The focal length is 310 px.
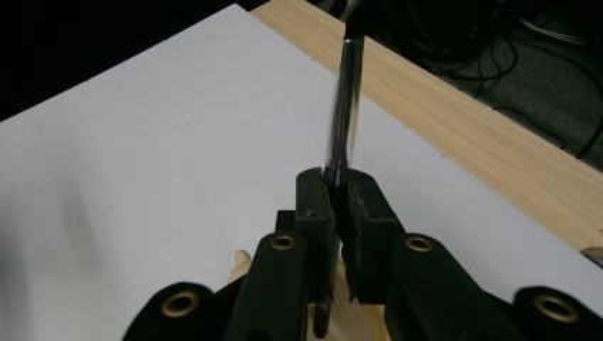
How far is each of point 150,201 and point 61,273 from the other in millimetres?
96

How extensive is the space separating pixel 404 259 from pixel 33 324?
32.9cm

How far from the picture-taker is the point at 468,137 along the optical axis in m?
0.322

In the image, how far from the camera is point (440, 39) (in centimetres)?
127.0

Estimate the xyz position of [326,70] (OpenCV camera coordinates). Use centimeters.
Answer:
(3.1, -12.1, 36.9)

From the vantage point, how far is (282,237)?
0.244 ft

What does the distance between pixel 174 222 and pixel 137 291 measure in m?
0.064

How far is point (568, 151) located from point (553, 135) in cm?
7.5

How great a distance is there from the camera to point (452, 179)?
274 mm

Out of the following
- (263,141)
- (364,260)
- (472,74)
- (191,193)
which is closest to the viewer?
(364,260)

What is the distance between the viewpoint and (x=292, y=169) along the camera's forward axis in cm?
29.8

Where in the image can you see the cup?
(245, 264)

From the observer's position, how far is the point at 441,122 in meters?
0.337

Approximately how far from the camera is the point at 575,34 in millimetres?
1307

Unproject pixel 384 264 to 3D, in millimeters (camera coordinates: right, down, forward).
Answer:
(21, 24, 78)

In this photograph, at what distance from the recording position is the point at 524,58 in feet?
4.288

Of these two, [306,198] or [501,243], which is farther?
[501,243]

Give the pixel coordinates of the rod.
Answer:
[344, 100]
